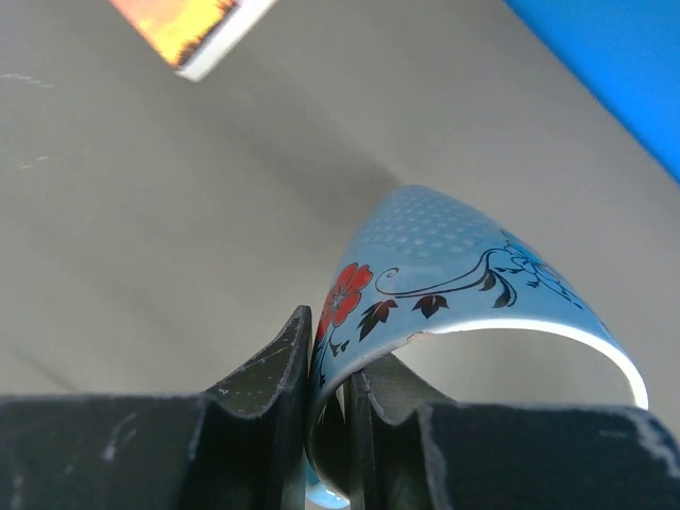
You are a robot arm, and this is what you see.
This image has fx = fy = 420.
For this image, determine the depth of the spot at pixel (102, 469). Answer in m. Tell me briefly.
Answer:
The spot at pixel (102, 469) appears at a camera distance of 0.031 meters.
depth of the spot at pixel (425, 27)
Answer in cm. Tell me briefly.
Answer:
The range from the camera to the spot at pixel (425, 27) is 22.2 centimeters.
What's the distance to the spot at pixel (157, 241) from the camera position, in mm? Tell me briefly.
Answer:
Relative to the camera, the spot at pixel (157, 241) sits at a depth of 262 millimeters.
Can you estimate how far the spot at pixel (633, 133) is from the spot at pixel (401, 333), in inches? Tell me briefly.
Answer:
The spot at pixel (401, 333) and the spot at pixel (633, 133) are 8.9 inches apart.
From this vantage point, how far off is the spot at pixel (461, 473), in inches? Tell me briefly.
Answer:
The spot at pixel (461, 473) appears at a camera distance of 1.2 inches.
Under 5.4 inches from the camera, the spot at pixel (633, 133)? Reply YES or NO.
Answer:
NO
